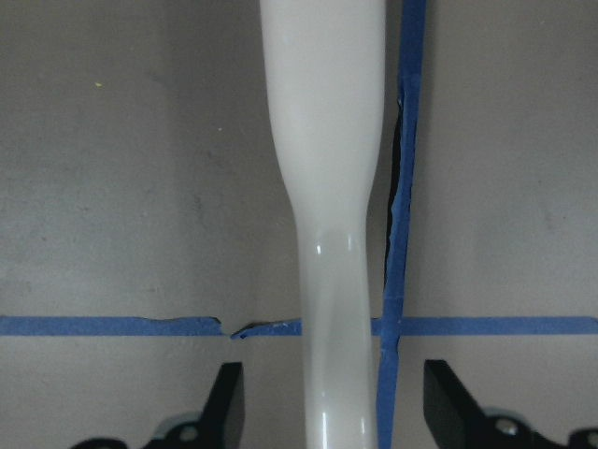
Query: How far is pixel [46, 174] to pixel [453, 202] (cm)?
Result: Just about 18 centimeters.
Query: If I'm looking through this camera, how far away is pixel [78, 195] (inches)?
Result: Estimated at 8 inches.
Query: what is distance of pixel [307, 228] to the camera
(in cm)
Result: About 15 centimeters.
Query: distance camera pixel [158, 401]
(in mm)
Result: It's 217 millimeters away.
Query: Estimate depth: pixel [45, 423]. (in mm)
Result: Roughly 218 millimeters from the viewpoint.
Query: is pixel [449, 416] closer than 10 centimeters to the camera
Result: nope
